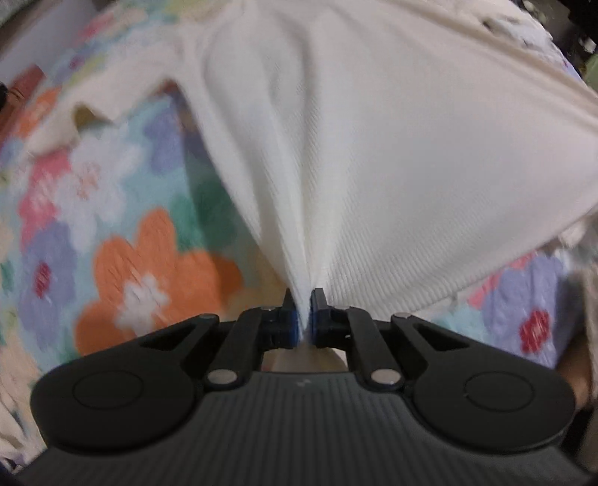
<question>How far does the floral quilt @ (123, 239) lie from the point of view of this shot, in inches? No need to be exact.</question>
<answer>The camera is 9 in from the floral quilt @ (123, 239).</answer>
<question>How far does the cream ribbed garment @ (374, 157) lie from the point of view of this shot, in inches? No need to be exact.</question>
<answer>The camera is 9 in from the cream ribbed garment @ (374, 157).</answer>
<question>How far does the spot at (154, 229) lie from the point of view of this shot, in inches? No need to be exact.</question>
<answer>The camera is 9 in from the spot at (154, 229).</answer>
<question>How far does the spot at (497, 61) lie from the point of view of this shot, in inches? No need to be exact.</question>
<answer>The camera is 11 in from the spot at (497, 61).</answer>
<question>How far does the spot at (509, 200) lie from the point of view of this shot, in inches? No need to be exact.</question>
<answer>The camera is 8 in from the spot at (509, 200).</answer>
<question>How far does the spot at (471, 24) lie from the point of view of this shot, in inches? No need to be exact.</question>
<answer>The camera is 12 in from the spot at (471, 24).</answer>
